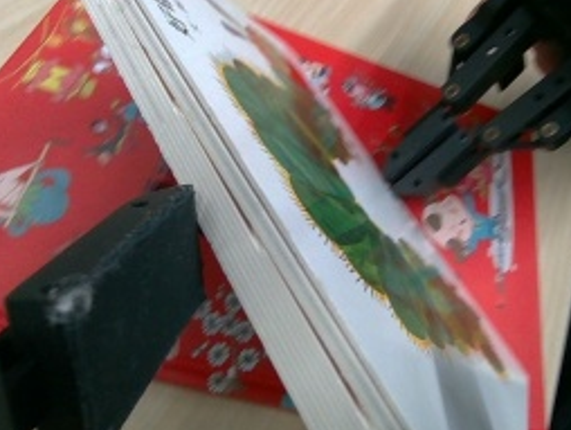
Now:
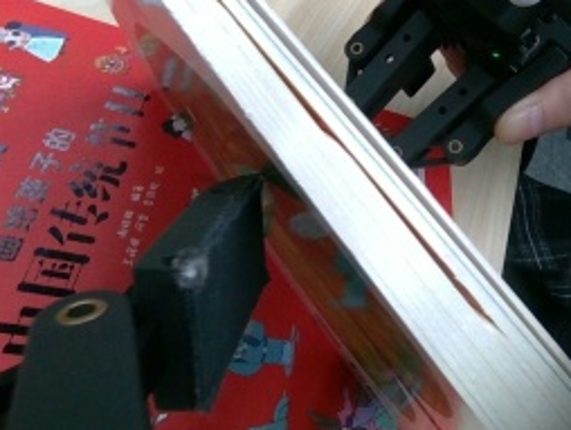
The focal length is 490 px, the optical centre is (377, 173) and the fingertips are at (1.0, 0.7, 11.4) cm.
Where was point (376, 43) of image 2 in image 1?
[480, 36]
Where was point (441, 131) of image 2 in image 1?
[535, 117]
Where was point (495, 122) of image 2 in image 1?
out of view
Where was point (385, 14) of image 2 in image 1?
[491, 9]
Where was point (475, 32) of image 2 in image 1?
out of view
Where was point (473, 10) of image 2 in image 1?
out of view
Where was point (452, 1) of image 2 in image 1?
out of view
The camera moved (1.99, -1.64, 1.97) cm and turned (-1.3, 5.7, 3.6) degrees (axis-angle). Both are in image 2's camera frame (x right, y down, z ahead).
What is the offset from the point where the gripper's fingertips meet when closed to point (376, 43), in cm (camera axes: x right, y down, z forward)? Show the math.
Same point in image 1: (480, 36)
Lens distortion: small
With the camera's turn undone = (480, 36) rotated by (1.3, -5.7, -3.6) degrees = (422, 21)
Disparity in x = 422 − 376 = 46 px
Pixels from centre = 422 − 377 = 45 px
Depth = (focal length × move right − pixels from centre × move ahead) / disparity = (490 × 1.99 − 45 × 1.97) / 46 = (975.1 − 88.65) / 46 = 886.45 / 46 = 19.3 cm
Right of the camera = (x − centre x) × depth / focal length = (376 − 377) × 19.3 / 490 = 0.0 cm
Down from the camera = (y − centre y) × depth / focal length = (43 − 173) × 19.3 / 490 = -5.1 cm
From the fingertips = (right, down, depth) − fingertips = (0.0, -5.1, 19.3) − (1.0, 0.7, 11.4) = (-1.0, -5.8, 7.9) cm
Between the fingers? no
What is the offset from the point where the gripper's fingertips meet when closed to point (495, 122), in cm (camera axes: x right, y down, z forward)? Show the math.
Same point in image 1: out of view, so can't triangulate
Estimated depth ≈ 17.5 cm
Right of the camera = (x − centre x) × depth / focal length = (495 − 377) × 17.5 / 490 = 4.2 cm
Down from the camera = (y − centre y) × depth / focal length = (122 − 173) × 17.5 / 490 = -1.8 cm
From the fingertips = (right, down, depth) − fingertips = (4.2, -1.8, 17.5) − (1.0, 0.7, 11.4) = (3.2, -2.5, 6.1) cm
Between the fingers? no
